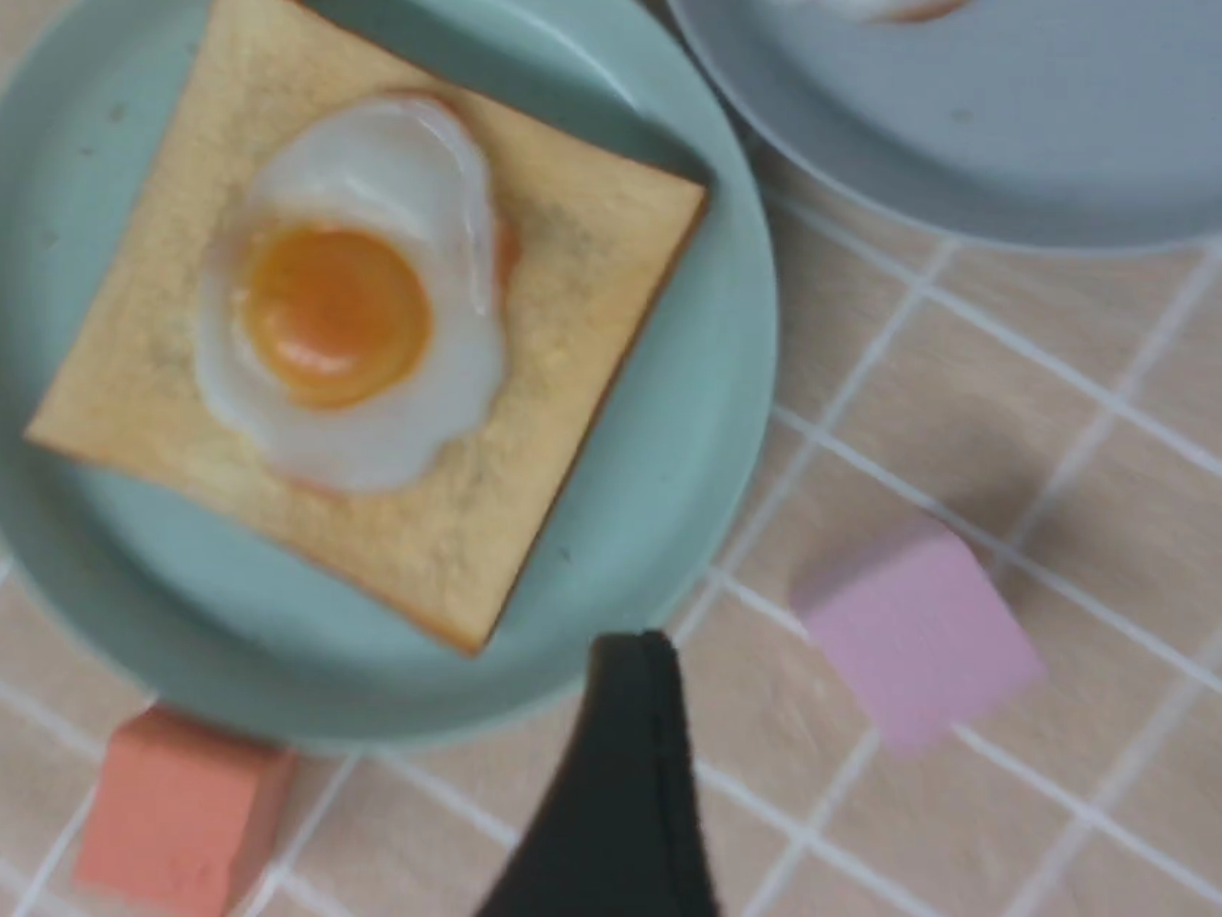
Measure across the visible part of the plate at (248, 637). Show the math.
True span ≈ 18.5 cm
Edge pixels: (20, 564), (695, 71)
Span in the image = √((695 − 20)² + (564 − 71)²) = 836 px
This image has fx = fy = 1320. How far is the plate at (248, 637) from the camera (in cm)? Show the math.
Distance from the camera = focal length × true span / span in the image = 1320 × 18.5 / 836 = 29.2 cm
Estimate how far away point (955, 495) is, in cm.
29.4
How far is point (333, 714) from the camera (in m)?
0.300
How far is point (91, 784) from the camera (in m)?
0.322
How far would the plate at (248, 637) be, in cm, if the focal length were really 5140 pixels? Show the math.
Distance from the camera = focal length × true span / span in the image = 5140 × 18.5 / 836 = 113.7 cm
